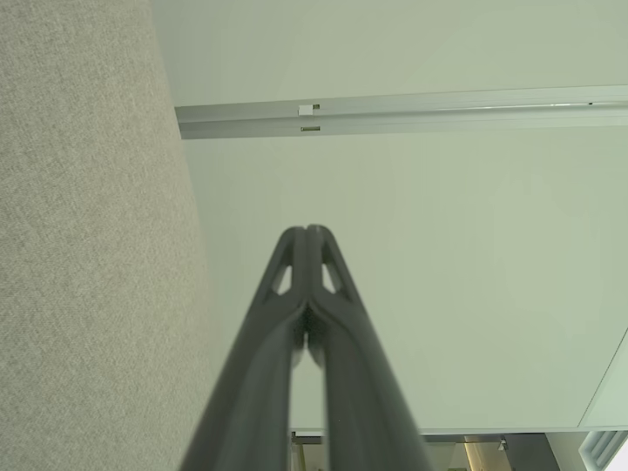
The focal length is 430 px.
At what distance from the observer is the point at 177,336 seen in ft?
1.252

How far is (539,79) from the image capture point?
2.332ft

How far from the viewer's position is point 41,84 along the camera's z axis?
20.4 centimetres

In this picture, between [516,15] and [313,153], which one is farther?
[313,153]

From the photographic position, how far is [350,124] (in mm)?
753

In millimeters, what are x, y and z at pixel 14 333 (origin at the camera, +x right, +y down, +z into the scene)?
(-137, 45, 189)

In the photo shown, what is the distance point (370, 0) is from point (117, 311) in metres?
0.597

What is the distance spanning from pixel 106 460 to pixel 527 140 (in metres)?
0.789

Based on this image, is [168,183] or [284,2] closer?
[168,183]

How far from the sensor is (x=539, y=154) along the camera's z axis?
30.94 inches

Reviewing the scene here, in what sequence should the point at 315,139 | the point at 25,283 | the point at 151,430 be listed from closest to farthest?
the point at 25,283
the point at 151,430
the point at 315,139

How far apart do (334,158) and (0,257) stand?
66.6 centimetres

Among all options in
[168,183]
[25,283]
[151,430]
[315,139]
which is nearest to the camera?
[25,283]

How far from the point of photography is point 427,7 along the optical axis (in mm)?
651

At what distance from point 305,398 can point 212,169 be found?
0.687 meters

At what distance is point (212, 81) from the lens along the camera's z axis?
712 millimetres

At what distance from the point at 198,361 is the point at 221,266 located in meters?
0.523

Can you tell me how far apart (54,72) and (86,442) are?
21.0 cm

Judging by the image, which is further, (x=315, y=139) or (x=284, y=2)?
(x=315, y=139)

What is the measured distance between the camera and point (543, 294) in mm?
957

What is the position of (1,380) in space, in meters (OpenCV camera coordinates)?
(-0.138, 0.064, 0.181)

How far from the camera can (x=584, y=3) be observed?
646 millimetres

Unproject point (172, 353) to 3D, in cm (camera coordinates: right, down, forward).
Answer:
(-12.2, 10.3, 37.2)
